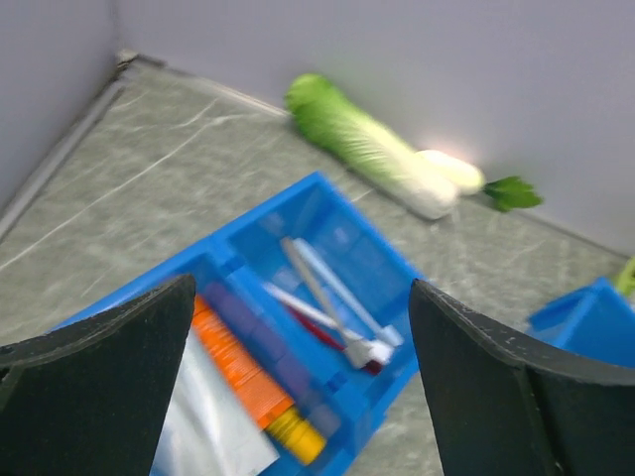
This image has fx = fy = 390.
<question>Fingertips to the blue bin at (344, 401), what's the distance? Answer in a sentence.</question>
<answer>Measured at the fingertips, my distance to the blue bin at (344, 401) is 209 millimetres.</answer>
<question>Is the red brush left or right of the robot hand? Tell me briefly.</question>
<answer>The red brush is positioned to the gripper's right.</answer>
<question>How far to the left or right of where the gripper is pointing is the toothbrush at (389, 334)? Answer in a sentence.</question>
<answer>The horizontal offset in the image from the tool tip to the toothbrush at (389, 334) is 92 millimetres right.</answer>
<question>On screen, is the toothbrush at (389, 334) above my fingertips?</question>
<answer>No.</answer>
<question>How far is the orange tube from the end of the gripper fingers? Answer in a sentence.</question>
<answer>The straight-line distance between the gripper tips and the orange tube is 264 millimetres.</answer>
